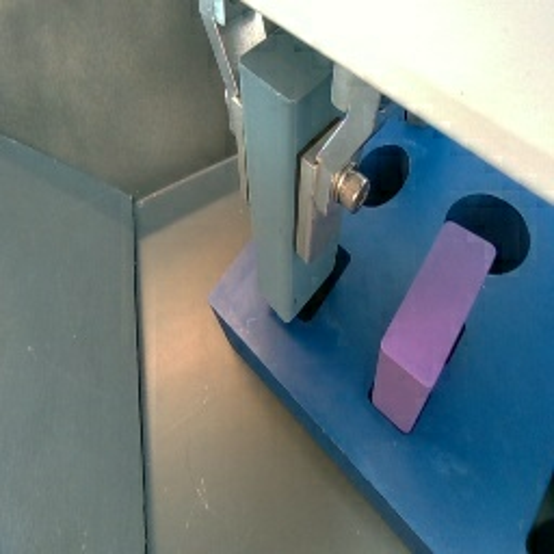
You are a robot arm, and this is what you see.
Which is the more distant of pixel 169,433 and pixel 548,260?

Pixel 169,433.

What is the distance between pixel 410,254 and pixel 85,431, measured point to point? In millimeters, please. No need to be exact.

211 millimetres.

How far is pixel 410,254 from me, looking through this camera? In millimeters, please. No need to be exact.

191 millimetres.

